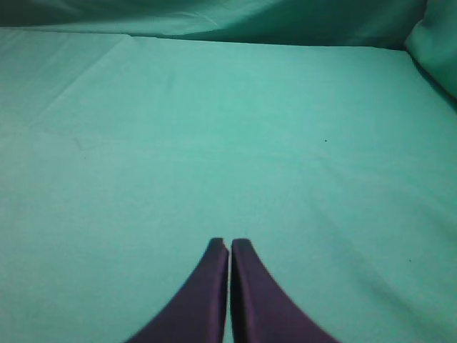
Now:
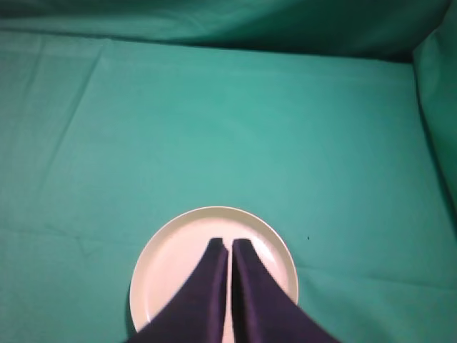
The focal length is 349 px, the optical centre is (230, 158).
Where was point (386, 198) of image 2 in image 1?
[401, 123]
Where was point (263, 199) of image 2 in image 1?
[275, 122]
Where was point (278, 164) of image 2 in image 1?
[288, 102]
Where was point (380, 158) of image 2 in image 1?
[390, 100]
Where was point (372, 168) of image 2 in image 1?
[383, 105]
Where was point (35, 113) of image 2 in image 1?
[50, 70]
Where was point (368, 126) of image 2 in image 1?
[373, 82]
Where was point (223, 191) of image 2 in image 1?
[233, 117]
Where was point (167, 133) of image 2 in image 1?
[177, 83]
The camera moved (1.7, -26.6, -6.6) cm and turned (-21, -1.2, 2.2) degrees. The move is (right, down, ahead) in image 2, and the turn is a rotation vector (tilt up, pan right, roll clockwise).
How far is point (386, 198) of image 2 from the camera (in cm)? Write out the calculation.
In image 1: (401, 123)
Lens distortion: small
Corrected for the turn = (401, 123) rotated by (21, 1.2, -2.2) degrees = (427, -27)
Parallax in y = -27 − 198 = -225 px
Pixels from centre = -27 − 158 = -185 px
Depth = (focal length × move down − pixels from centre × move ahead) ÷ parallax = (349 × (-26.6) − (-185) × (-6.6)) ÷ (-225) = (-9283.4 − 1221) ÷ (-225) = -10504.4 ÷ (-225) = 46.7 cm
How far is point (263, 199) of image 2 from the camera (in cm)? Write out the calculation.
In image 1: (275, 122)
Lens distortion: small
Corrected for the turn = (275, 122) rotated by (21, 1.2, -2.2) degrees = (284, -21)
Parallax in y = -21 − 199 = -220 px
Pixels from centre = -21 − 158 = -179 px
Depth = (focal length × move down − pixels from centre × move ahead) ÷ parallax = (349 × (-26.6) − (-179) × (-6.6)) ÷ (-220) = (-9283.4 − 1181.4) ÷ (-220) = -10464.8 ÷ (-220) = 47.6 cm
